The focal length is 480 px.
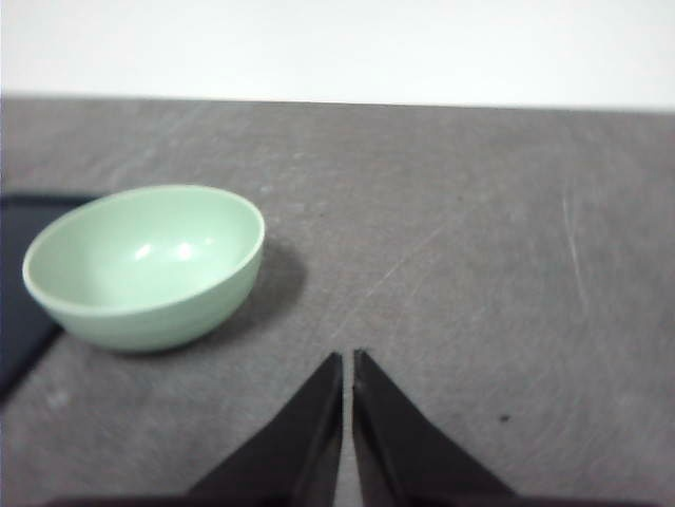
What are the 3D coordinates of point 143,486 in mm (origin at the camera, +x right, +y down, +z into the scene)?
(-93, 107, 219)

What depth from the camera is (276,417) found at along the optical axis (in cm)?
8.9

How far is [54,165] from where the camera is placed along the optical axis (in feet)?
1.693

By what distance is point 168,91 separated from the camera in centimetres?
70.1

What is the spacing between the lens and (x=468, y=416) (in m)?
0.248

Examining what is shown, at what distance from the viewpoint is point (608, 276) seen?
1.136 feet

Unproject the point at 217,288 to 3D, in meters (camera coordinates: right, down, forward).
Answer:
(-0.069, 0.020, 0.256)

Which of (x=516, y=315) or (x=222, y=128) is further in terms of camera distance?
(x=222, y=128)

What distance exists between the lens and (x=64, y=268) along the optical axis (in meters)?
0.300

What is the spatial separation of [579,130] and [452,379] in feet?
1.509

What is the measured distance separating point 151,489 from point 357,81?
1.902 ft

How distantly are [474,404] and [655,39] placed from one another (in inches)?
23.54

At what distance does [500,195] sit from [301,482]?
1.378 feet

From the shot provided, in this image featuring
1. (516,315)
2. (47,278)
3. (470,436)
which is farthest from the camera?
(516,315)

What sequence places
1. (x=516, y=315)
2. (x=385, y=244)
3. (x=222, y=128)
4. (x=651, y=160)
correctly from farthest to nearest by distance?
1. (x=222, y=128)
2. (x=651, y=160)
3. (x=385, y=244)
4. (x=516, y=315)

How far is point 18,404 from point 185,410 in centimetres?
9.2

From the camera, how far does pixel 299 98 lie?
27.16 inches

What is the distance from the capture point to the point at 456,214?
423mm

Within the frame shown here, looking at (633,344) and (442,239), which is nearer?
(633,344)

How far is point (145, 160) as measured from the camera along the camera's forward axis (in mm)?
527

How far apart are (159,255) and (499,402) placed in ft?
0.841

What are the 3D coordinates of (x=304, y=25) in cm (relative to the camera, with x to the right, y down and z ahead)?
(-5.6, -30.1, 63.7)

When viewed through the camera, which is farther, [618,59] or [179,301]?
[618,59]
